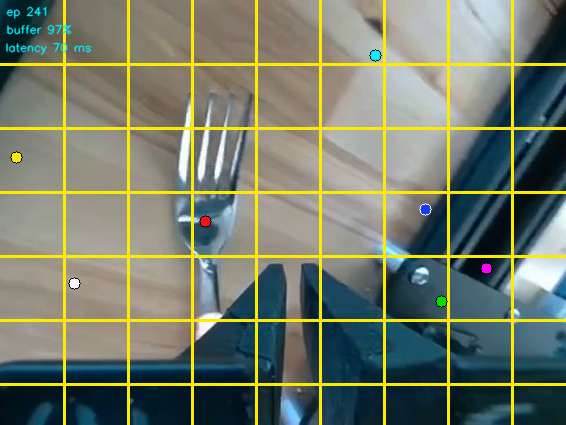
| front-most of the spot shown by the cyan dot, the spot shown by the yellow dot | the spot shown by the yellow dot |
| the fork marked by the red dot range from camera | 14.7 centimetres |
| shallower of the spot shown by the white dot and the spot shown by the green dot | the spot shown by the white dot |
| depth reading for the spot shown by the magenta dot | 23.4 centimetres |
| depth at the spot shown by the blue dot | 21.3 centimetres |
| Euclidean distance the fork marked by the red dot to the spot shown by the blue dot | 12.6 centimetres |
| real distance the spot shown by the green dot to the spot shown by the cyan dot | 13.0 centimetres |
